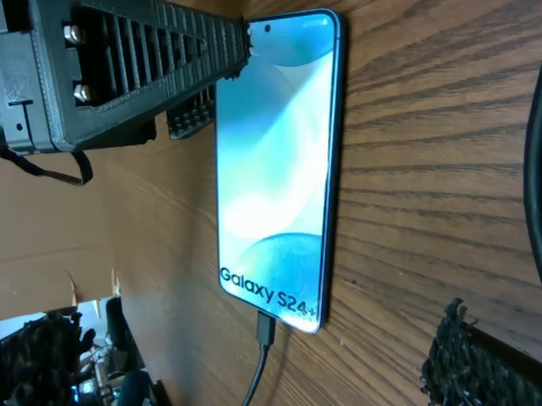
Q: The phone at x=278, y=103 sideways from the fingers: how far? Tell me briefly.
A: I'd say 0.9cm to the right.
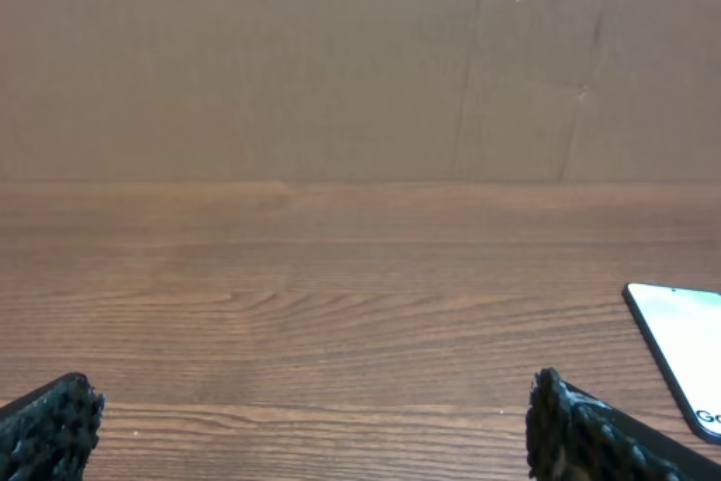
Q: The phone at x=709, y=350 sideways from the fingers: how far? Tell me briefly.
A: I'd say 28.1cm to the right.
